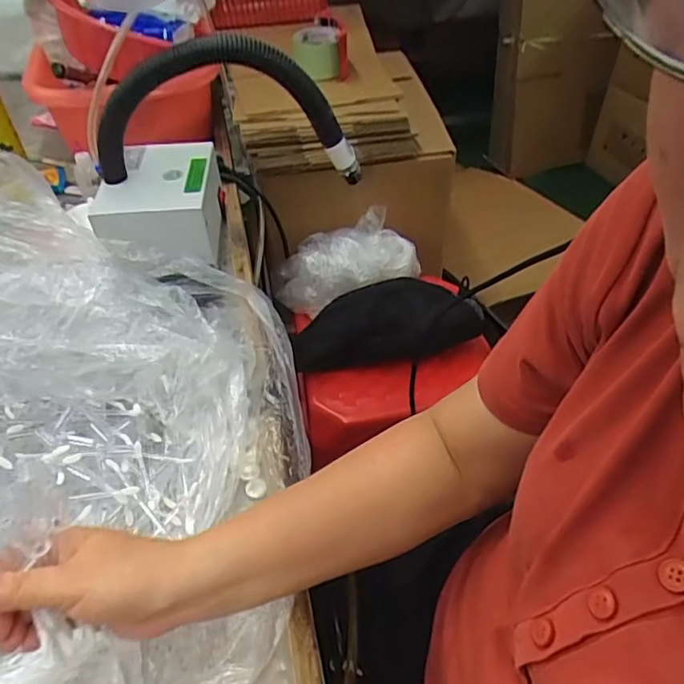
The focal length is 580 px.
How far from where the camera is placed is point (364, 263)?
0.88 m

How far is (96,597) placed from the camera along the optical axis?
31.8 cm

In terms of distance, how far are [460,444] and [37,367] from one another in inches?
14.07

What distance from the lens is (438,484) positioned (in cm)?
40.6

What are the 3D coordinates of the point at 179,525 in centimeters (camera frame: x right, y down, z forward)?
(-13.6, 15.4, 48.4)

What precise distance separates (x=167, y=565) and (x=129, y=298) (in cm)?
26.7

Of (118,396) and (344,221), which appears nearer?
(118,396)

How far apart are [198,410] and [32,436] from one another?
0.14 metres

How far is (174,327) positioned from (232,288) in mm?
116

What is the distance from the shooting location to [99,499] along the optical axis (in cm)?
47.7

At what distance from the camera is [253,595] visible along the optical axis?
361 millimetres

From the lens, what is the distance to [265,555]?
35.5 centimetres

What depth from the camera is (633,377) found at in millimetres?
256

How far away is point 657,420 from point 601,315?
5.5 cm

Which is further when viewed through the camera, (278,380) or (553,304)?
(278,380)

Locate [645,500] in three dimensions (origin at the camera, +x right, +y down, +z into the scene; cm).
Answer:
(12.9, 6.7, 24.4)

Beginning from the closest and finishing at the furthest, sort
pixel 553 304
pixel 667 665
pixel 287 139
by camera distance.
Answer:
pixel 667 665 < pixel 553 304 < pixel 287 139

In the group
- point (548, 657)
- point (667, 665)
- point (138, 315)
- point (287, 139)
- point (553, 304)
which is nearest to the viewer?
point (667, 665)

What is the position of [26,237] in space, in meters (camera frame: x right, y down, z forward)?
(-0.312, -0.103, 0.570)

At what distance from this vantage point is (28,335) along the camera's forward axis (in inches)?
20.33

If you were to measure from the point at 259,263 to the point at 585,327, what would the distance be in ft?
1.95

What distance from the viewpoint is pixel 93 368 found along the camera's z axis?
0.51 meters

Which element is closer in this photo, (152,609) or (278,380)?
(152,609)
